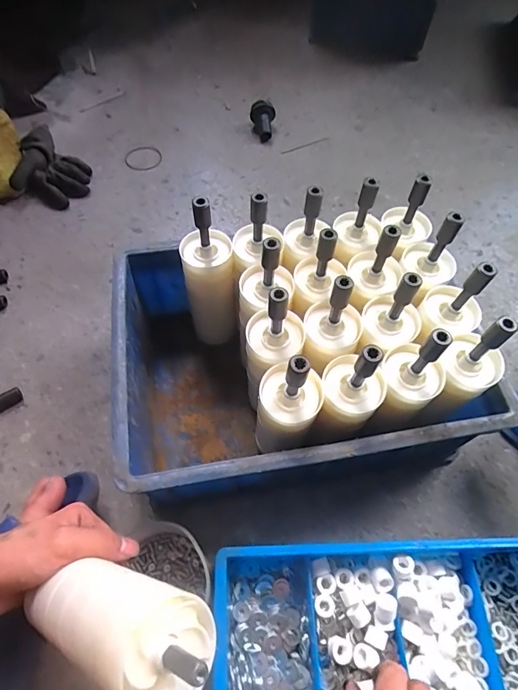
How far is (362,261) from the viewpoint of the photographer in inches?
18.31

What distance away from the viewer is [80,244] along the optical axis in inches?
28.62

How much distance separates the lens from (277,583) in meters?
0.43

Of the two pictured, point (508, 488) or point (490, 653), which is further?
point (508, 488)

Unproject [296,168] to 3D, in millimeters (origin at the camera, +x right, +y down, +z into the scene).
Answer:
(75, -361, 836)

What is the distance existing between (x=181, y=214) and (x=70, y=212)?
0.20 meters

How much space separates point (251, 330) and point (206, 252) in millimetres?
115

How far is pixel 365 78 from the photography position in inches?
40.30

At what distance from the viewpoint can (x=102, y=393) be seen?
56.7 centimetres

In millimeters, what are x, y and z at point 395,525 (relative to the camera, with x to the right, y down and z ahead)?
(163, 217, 491)

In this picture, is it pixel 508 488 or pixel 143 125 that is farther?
pixel 143 125

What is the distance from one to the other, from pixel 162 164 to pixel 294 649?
2.725 feet

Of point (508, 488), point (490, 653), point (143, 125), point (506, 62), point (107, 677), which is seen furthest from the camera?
point (506, 62)

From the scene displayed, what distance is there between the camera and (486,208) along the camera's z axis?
0.78 metres

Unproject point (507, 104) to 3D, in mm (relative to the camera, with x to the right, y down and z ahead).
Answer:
(596, -576, 984)

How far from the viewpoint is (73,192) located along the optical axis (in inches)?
29.17

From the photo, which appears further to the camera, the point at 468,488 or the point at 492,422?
the point at 468,488

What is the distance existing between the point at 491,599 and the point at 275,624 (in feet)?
0.75

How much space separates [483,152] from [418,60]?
0.37 meters

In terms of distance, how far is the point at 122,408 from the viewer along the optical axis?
0.41m

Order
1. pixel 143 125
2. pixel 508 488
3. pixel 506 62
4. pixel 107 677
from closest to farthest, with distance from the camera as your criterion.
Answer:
pixel 107 677
pixel 508 488
pixel 143 125
pixel 506 62

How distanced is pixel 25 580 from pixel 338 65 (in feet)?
4.13

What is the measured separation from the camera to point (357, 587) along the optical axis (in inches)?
16.07
